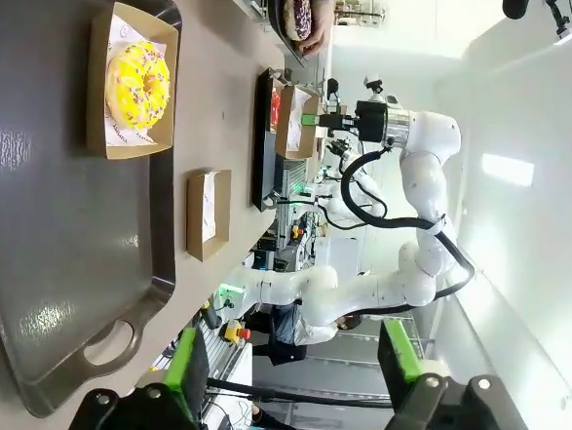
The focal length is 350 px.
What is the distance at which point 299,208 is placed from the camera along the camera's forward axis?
2.853m

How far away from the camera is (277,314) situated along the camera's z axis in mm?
3702

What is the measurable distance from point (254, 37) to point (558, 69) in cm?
237.3

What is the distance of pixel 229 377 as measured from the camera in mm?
1206

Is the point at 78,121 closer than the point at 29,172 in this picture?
No

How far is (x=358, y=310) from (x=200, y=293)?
0.594m

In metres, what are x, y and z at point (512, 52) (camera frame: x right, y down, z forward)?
(2.053, -1.490, 2.505)

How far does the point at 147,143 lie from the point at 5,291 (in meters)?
0.227

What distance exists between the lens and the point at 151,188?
42.0cm

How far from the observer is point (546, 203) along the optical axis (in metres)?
2.091

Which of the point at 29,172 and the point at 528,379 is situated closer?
the point at 29,172

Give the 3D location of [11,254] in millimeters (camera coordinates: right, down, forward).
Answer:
(-213, 30, 214)

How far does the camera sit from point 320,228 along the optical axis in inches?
125.26

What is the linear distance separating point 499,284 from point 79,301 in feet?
10.631

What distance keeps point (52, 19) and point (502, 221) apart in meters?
3.346

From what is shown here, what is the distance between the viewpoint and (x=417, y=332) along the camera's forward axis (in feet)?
15.878

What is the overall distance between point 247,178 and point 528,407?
8.380 ft

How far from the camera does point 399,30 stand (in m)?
3.949

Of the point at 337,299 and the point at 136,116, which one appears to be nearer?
the point at 136,116

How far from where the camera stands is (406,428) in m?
0.071

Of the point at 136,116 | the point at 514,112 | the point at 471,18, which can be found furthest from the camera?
the point at 471,18

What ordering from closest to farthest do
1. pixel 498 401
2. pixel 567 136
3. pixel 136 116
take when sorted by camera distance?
pixel 498 401 < pixel 136 116 < pixel 567 136

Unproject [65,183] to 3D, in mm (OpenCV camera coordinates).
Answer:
(-197, -28, 273)
